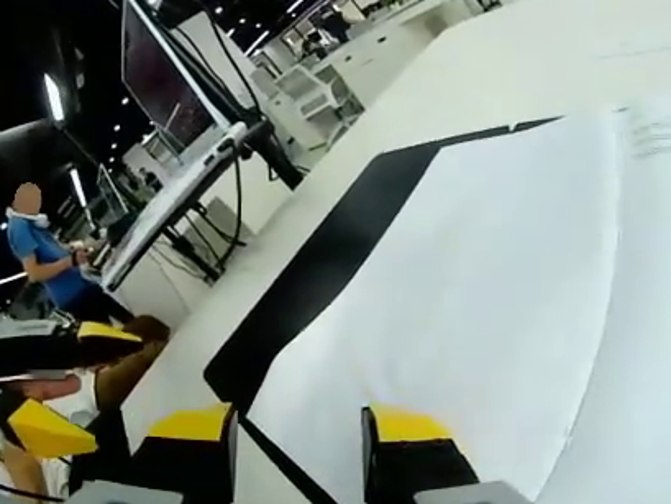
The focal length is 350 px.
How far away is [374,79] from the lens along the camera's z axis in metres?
2.454

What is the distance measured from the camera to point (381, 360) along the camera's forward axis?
0.184 meters

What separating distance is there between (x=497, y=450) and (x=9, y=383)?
296 mm

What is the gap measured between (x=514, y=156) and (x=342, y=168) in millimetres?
270

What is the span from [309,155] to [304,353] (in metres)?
3.458

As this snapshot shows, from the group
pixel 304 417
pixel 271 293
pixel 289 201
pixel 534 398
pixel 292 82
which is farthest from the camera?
pixel 292 82

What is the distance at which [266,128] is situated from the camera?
550 millimetres

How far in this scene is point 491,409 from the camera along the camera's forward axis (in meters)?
0.122

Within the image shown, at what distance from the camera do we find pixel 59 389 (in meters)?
0.179

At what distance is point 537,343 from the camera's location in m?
0.129

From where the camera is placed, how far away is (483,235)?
20.3 centimetres

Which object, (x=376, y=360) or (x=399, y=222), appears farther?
(x=399, y=222)

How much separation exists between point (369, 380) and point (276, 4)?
226.55 inches

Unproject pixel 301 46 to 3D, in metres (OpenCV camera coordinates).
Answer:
(-0.437, -3.131, 4.620)

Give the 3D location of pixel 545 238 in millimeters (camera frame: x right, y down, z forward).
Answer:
(116, -8, 165)

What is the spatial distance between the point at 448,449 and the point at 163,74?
0.511 m

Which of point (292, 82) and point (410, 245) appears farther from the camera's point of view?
point (292, 82)

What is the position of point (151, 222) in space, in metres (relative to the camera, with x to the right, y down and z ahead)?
(-0.227, -0.038, 0.388)

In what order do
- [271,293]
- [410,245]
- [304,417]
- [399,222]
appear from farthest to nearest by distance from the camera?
[271,293] → [399,222] → [410,245] → [304,417]

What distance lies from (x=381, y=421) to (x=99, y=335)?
0.196 metres

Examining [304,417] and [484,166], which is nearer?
[304,417]

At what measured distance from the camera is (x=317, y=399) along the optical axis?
0.189 metres

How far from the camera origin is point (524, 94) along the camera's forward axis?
0.299 m
